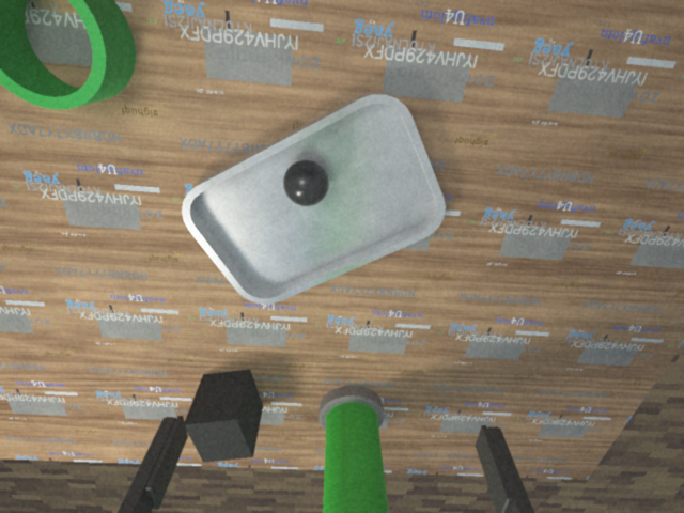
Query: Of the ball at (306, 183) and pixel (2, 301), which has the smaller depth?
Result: The ball at (306, 183) is the nearer one.
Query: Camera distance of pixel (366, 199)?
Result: Roughly 37.9 cm from the viewpoint.
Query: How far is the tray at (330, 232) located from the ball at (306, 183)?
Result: About 8.1 cm apart.
